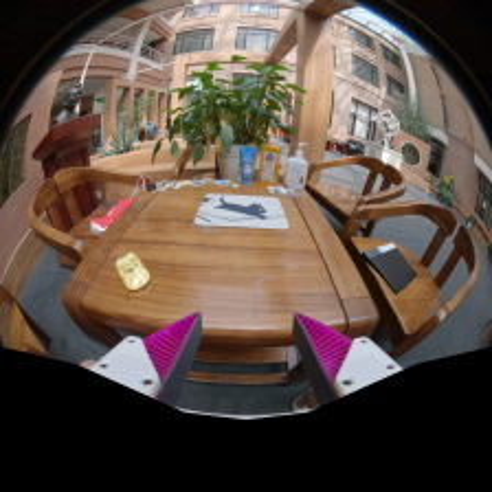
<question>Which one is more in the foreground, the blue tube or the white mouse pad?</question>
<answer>The white mouse pad.</answer>
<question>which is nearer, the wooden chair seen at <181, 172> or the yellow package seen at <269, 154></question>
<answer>The yellow package.</answer>
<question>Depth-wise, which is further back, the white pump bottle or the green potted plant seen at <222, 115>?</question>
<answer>The green potted plant.</answer>
